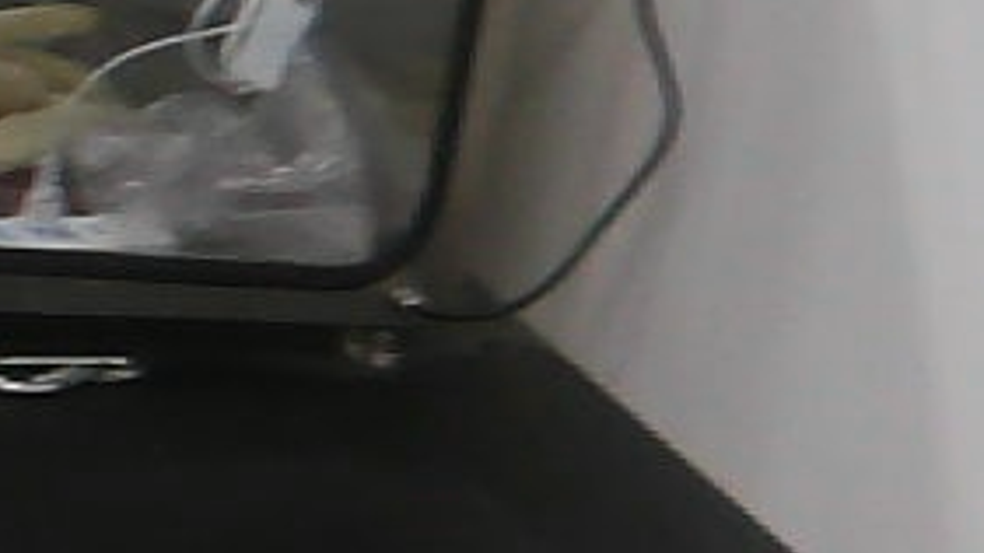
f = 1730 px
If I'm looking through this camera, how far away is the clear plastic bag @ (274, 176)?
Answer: about 1.085 m
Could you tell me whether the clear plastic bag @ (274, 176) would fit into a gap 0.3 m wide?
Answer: yep
